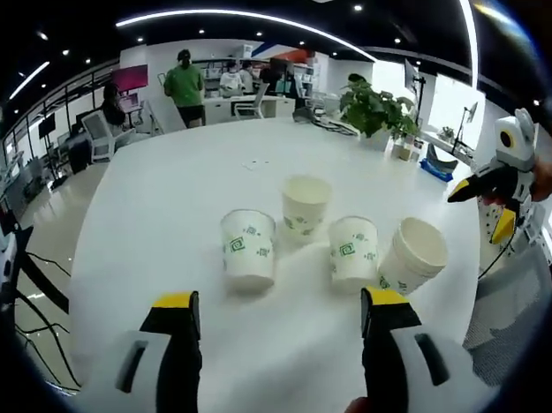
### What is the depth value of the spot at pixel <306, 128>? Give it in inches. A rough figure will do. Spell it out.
Thirty-five inches.

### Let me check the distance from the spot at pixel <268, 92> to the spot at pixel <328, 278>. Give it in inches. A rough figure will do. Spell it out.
One hundred seventy-one inches.

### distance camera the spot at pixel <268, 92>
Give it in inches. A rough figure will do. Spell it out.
One hundred forty-three inches.

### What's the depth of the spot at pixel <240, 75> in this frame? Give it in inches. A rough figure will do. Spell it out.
One hundred forty-two inches.

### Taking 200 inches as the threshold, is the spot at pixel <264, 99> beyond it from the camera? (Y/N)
N.

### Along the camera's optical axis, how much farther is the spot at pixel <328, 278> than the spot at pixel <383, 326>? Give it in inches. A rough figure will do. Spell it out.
Seven inches.

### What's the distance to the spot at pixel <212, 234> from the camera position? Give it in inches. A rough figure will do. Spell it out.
Eleven inches.

